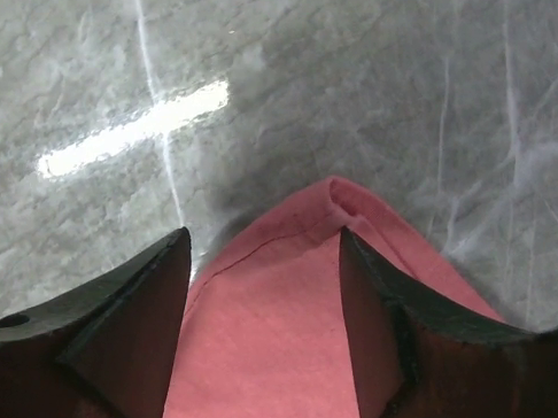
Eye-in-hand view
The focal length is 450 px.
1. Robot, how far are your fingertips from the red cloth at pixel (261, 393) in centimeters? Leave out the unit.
8.0
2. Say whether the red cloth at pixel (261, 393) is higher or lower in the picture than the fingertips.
lower
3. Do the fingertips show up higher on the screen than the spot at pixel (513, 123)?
no
